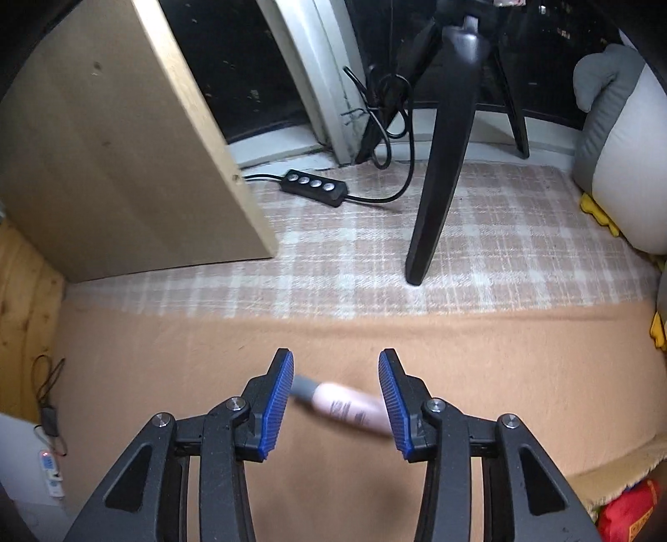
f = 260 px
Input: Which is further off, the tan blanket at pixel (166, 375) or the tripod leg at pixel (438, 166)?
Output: the tan blanket
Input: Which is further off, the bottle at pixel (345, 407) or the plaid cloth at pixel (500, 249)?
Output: the plaid cloth
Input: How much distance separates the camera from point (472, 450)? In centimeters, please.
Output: ~6.1 centimeters
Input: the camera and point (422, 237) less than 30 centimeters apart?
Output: yes
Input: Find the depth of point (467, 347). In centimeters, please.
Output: ~14.3 centimeters
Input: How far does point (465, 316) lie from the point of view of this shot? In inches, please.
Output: ~5.9 inches
